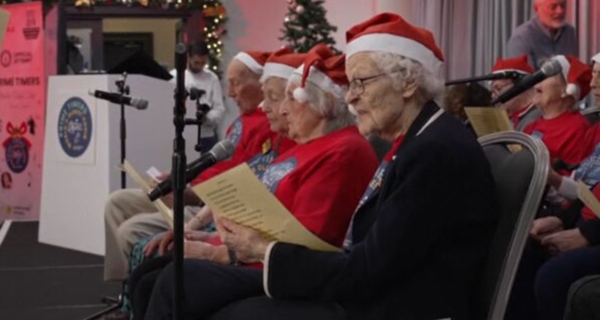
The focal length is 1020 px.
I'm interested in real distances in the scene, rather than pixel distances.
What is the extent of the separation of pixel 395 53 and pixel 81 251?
4.71 m

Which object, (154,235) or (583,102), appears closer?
(154,235)

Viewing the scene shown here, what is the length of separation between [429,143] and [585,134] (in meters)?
1.79

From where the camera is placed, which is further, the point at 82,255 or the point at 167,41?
the point at 167,41

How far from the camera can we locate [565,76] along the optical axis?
3.75 meters

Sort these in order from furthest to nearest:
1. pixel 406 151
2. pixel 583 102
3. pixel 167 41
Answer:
pixel 167 41 → pixel 583 102 → pixel 406 151

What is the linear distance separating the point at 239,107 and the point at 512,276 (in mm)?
2342

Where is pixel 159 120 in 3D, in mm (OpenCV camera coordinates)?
(-881, -250, 6383)

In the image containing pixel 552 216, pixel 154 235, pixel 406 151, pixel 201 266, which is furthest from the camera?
pixel 154 235

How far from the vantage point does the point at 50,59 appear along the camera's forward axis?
791 centimetres

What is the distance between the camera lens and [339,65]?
2.87m

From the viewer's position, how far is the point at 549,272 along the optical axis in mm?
2682

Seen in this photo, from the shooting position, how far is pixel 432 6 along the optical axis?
8.59 meters

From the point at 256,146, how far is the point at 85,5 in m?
6.77

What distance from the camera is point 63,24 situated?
7578 millimetres

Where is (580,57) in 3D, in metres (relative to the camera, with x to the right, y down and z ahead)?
(1.75, -0.64, 6.36)

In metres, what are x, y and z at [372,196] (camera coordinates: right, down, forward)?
(0.15, 0.07, 2.08)

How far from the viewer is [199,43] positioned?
834 cm

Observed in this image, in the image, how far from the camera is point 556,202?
3092 mm

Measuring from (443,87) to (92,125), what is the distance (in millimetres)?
4454

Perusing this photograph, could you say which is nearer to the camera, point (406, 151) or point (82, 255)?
point (406, 151)

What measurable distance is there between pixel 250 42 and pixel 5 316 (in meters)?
6.81

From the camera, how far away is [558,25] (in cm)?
566
